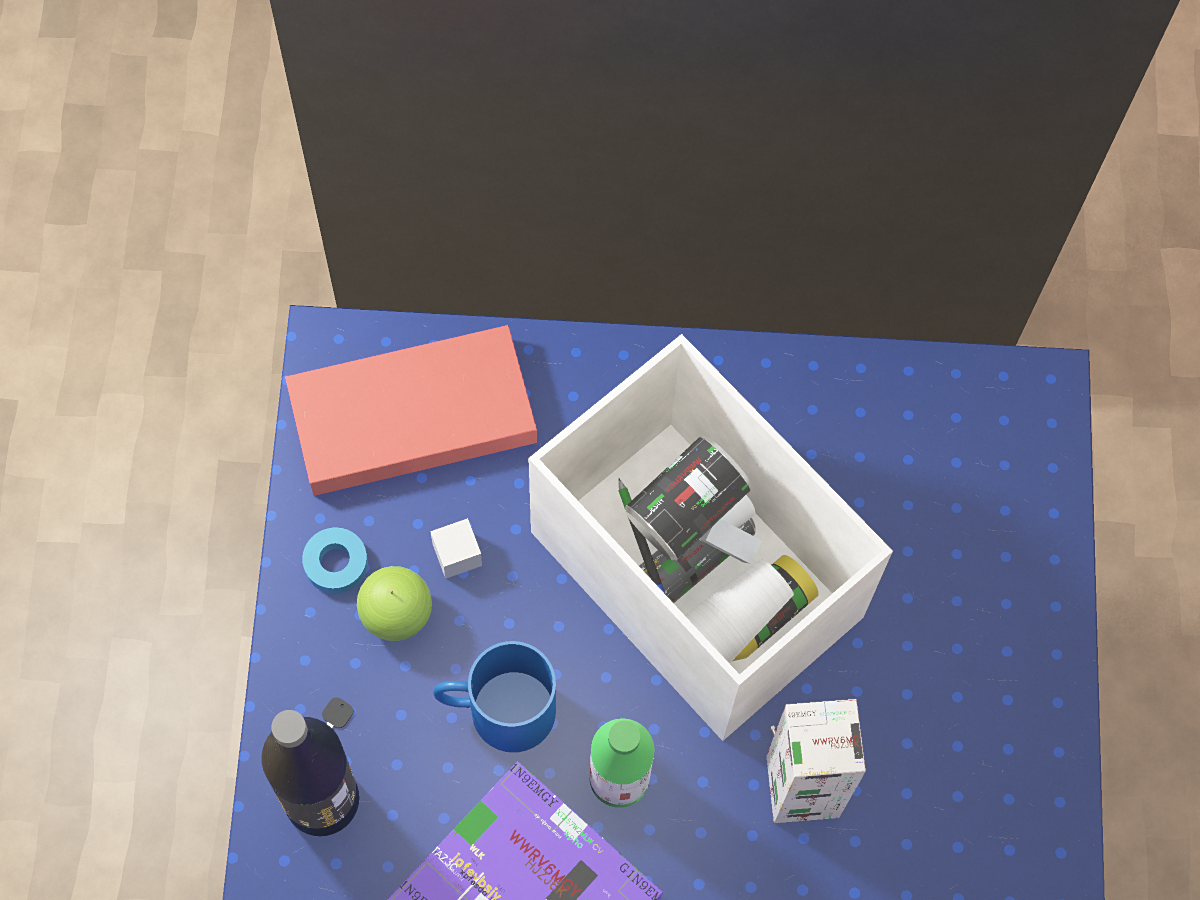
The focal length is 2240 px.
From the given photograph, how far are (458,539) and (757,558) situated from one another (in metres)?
0.316

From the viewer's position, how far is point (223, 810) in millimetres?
2955

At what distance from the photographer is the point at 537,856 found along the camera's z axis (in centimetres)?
218.8

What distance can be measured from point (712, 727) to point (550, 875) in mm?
235

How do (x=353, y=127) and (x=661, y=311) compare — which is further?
(x=661, y=311)

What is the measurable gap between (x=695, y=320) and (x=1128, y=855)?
35.78 inches

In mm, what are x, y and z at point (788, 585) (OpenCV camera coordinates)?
(188, 135, 2232)

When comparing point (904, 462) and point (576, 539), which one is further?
point (904, 462)

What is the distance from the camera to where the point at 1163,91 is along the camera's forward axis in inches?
132.77

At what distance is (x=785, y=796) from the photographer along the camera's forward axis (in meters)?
2.146

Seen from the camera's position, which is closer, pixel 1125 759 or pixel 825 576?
pixel 825 576

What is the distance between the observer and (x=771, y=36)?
2.282 meters

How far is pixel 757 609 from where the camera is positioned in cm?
222.1

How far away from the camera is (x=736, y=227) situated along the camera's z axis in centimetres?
268.5

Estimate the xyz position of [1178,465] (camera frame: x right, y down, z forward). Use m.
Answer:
(0.816, 0.022, 3.155)

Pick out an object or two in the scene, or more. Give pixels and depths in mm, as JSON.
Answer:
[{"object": "cube", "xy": [456, 548], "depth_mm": 2317}, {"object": "block", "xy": [732, 541], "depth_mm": 2254}]

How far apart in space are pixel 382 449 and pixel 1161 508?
4.197 ft

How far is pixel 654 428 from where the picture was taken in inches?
93.60
